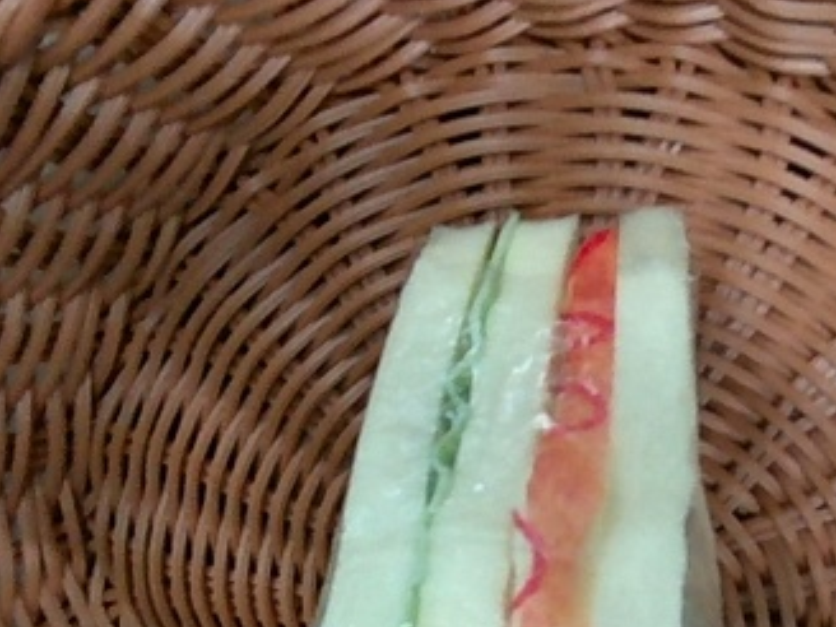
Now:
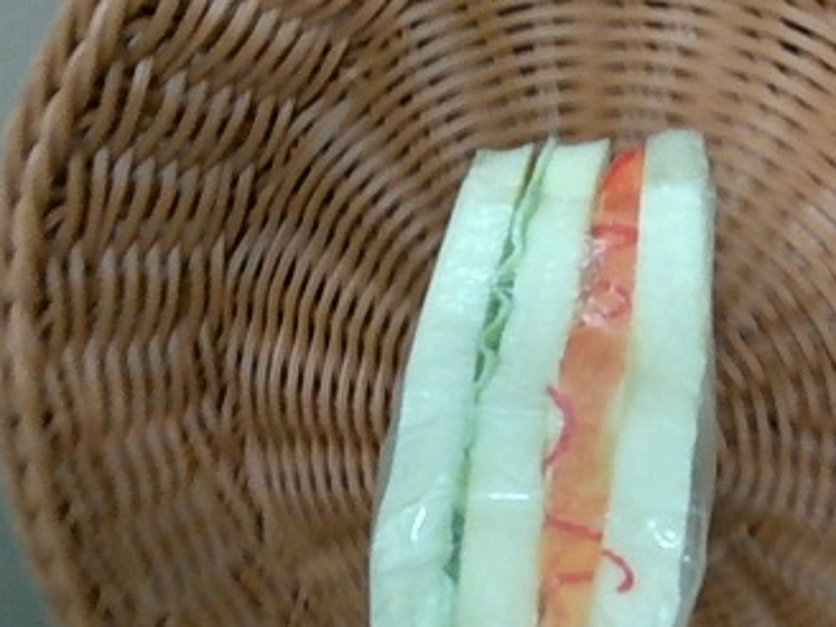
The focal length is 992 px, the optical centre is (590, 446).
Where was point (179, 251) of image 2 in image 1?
[31, 397]
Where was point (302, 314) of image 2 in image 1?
[190, 473]
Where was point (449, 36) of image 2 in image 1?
[376, 144]
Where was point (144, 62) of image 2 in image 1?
out of view
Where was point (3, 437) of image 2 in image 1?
out of view
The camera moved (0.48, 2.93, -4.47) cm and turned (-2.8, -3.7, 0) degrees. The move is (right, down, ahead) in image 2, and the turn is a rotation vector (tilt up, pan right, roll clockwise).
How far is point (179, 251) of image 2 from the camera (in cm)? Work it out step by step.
Match in image 1: (31, 397)
Lens distortion: small
Without the rotation = (31, 397) rotated by (2.8, 3.7, 0) degrees = (111, 351)
Disparity in y = 351 − 251 = 100 px
Pixels from centre = 351 − 446 = -95 px
Depth = (focal length × move down − pixels from centre × move ahead) / disparity = (992 × 2.93 − (-95) × (-4.47)) / 100 = (2906.56 − 424.65) / 100 = 2481.91 / 100 = 24.8 cm
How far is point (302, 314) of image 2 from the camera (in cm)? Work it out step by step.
Match in image 1: (190, 473)
Lens distortion: small
Without the rotation = (190, 473) rotated by (2.8, 3.7, 0) degrees = (263, 424)
Disparity in y = 424 − 314 = 110 px
Pixels from centre = 424 − 446 = -22 px
Depth = (focal length × move down − pixels from centre × move ahead) / disparity = (992 × 2.93 − (-22) × (-4.47)) / 110 = (2906.56 − 98.34) / 110 = 2808.22 / 110 = 25.5 cm
